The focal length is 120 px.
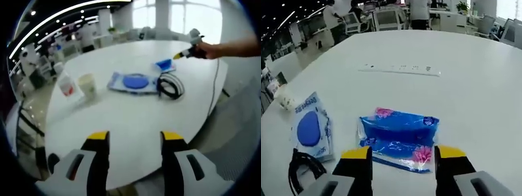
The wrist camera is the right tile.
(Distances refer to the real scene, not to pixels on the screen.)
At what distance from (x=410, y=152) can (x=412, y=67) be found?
0.291 metres

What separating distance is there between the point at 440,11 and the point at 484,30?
119.8cm

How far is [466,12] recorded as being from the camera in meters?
2.014

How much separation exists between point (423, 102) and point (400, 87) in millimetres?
83

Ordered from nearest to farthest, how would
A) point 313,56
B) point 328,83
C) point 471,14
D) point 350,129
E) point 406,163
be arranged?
1. point 406,163
2. point 350,129
3. point 328,83
4. point 471,14
5. point 313,56

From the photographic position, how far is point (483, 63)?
375 millimetres

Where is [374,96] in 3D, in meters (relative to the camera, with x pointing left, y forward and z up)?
(0.046, 0.320, 0.004)

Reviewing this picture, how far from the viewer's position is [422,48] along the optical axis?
515mm

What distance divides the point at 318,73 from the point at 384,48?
348 millimetres

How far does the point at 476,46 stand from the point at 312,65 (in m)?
0.955

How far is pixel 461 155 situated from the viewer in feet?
0.258

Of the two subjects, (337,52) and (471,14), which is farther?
(471,14)

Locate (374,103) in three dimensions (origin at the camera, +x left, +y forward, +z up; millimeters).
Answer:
(43, 302, -14)

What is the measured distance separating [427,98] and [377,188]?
0.224 meters

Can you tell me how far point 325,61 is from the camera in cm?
59.9

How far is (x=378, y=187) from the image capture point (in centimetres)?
15.8

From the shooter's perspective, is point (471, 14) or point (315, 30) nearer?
point (471, 14)

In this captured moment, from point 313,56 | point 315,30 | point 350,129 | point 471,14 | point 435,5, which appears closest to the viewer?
point 350,129

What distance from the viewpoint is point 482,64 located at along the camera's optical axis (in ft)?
1.215

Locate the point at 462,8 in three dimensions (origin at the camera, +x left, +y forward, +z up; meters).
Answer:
(-1.744, 2.082, 2.303)

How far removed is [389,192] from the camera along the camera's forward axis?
0.493ft

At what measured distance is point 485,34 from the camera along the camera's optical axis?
1413 mm

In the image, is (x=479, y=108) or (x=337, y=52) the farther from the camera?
(x=337, y=52)
